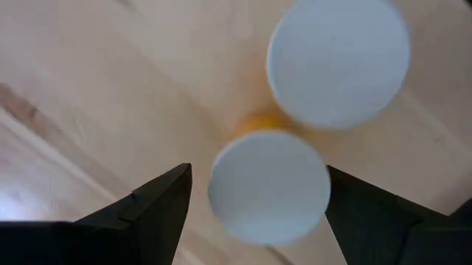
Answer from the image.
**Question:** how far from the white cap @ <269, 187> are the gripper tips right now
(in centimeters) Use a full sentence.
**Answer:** The distance separating the white cap @ <269, 187> from the fingertips is 1.9 cm.

